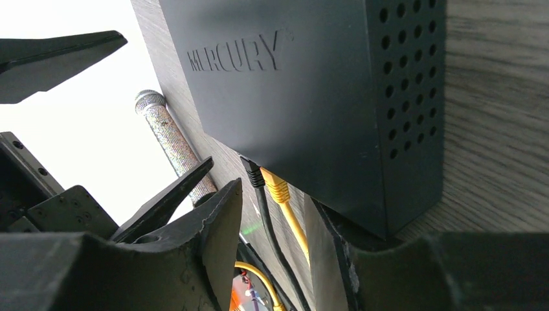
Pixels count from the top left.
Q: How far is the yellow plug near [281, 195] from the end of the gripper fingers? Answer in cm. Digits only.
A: 1.2
